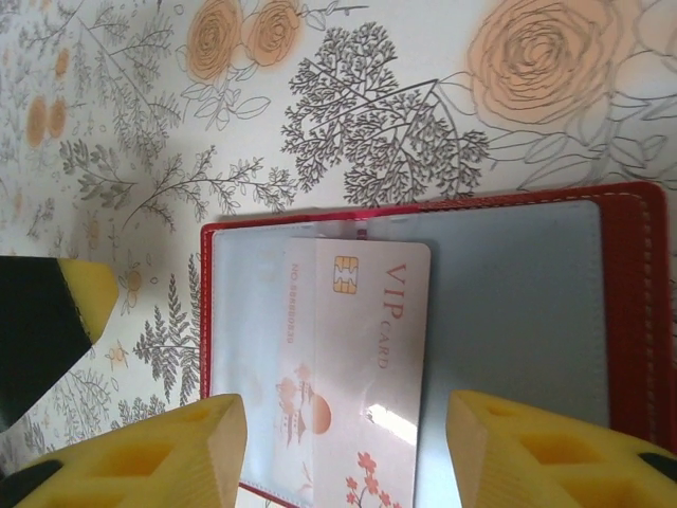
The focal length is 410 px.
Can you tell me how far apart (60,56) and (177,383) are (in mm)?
257

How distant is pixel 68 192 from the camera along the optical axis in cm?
27.6

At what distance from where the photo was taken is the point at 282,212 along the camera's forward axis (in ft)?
0.522

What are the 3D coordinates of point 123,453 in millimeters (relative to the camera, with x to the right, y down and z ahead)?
(-37, 34, 70)

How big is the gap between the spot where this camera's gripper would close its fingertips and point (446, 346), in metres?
0.038

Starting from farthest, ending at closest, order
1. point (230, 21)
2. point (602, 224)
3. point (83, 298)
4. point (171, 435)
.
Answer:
point (230, 21) > point (83, 298) > point (602, 224) > point (171, 435)

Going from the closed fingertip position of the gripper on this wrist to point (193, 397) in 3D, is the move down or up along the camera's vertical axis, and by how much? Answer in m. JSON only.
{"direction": "down", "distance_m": 0.030}

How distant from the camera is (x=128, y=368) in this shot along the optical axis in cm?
22.3

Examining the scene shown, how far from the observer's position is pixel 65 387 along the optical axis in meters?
0.268

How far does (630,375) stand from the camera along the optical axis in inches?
3.63

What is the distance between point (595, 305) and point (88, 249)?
0.888 feet

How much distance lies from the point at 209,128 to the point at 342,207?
8.6 centimetres

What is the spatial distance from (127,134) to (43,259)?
0.370ft

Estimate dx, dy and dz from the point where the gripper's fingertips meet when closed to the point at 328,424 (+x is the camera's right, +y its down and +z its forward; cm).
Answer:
(-0.6, 2.2, 4.5)

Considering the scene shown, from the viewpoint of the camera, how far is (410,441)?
0.121 metres

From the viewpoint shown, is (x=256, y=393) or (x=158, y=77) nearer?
(x=256, y=393)

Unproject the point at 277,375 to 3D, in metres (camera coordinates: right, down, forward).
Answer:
(-0.024, 0.045, 0.153)

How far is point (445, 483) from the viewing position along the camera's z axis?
0.376 ft

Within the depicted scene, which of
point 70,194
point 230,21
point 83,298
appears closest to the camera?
point 83,298

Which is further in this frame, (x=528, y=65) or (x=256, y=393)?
(x=256, y=393)

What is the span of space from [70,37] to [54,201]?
115 millimetres

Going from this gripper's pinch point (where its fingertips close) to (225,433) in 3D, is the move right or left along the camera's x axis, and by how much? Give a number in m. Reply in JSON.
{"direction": "left", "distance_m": 0.024}

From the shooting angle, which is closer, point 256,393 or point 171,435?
point 171,435

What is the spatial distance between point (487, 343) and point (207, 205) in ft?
0.437

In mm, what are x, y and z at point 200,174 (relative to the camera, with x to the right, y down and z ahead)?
(-65, -37, 191)

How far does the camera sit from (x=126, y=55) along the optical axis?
237mm

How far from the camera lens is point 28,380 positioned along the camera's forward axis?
0.138 m
